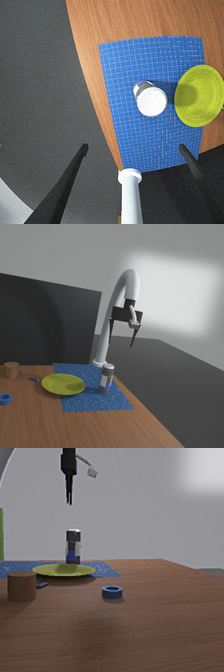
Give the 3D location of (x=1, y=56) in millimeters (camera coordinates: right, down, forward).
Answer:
(-1663, -790, 1222)

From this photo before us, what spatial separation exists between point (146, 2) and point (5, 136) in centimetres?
263.2

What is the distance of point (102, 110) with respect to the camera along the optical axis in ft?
1.172

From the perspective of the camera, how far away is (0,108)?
151.5 centimetres

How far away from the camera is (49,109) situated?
1.415 metres

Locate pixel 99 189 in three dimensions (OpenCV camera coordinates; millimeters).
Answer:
(-252, 1313, 1868)

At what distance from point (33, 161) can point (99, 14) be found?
234.1 cm

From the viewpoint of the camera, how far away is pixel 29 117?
58.94 inches

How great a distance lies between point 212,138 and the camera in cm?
35.7

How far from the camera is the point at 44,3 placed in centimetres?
96.0

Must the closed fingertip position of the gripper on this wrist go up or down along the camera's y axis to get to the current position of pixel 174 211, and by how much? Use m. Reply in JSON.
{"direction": "down", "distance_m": 0.438}

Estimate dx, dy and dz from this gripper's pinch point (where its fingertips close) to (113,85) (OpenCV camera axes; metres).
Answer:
(-0.019, -0.108, 0.205)

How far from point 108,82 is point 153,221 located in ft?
2.033

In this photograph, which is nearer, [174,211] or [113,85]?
[113,85]

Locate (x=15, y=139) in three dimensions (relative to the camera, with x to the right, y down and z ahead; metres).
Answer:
(-1.684, 0.465, 1.693)

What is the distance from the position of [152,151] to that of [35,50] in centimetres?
156.3

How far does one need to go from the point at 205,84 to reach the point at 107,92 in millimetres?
291

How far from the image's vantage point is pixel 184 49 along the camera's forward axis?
0.894 ft

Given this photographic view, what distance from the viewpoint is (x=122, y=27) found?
27.3cm

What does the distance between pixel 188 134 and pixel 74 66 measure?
3.964 feet

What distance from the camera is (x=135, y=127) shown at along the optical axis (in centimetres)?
36.7
